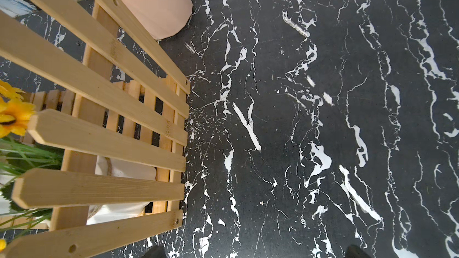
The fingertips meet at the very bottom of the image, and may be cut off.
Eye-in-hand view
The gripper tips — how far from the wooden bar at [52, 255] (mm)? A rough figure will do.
Close to 131 millimeters.
